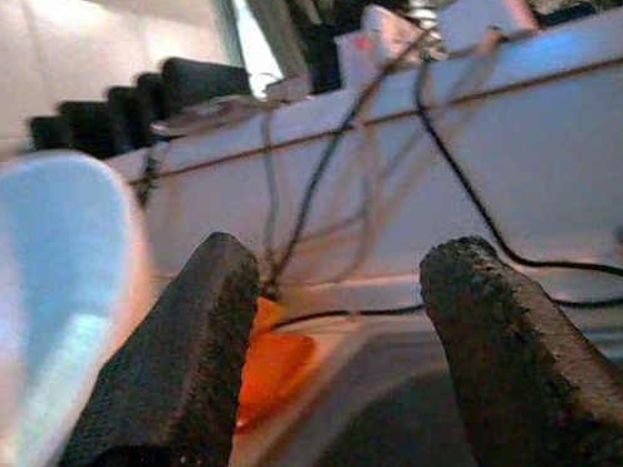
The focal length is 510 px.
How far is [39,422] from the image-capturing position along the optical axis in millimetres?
217

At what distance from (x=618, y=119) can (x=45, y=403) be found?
0.449m

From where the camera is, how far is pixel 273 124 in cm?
53.9

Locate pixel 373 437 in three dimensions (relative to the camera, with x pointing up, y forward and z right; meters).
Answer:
(-0.150, 0.375, 0.046)

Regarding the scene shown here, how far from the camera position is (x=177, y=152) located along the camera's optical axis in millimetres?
614

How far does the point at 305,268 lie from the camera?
0.580m

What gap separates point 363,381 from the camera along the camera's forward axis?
0.411 meters

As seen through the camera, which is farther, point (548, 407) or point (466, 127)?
point (466, 127)

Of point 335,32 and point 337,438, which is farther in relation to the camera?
point 335,32

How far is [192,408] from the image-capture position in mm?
61

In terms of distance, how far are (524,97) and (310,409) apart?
0.321 m

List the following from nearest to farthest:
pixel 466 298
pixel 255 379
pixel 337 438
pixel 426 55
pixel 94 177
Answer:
pixel 466 298
pixel 94 177
pixel 337 438
pixel 255 379
pixel 426 55

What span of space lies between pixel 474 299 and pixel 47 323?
0.222 m

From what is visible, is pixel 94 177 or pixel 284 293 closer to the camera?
pixel 94 177

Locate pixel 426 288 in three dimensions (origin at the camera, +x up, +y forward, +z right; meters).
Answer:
(-0.011, 0.106, 0.024)

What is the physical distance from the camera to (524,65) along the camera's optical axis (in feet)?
1.387

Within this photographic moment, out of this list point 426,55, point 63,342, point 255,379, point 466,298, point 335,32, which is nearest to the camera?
point 466,298

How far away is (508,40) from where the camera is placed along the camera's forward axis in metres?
0.415

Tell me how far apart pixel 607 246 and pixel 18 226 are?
1.456 feet

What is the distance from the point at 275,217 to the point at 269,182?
0.133 ft

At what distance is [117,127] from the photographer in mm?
743

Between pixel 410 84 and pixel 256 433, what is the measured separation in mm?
325

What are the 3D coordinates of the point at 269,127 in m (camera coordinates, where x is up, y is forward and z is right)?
(0.115, 0.540, -0.046)
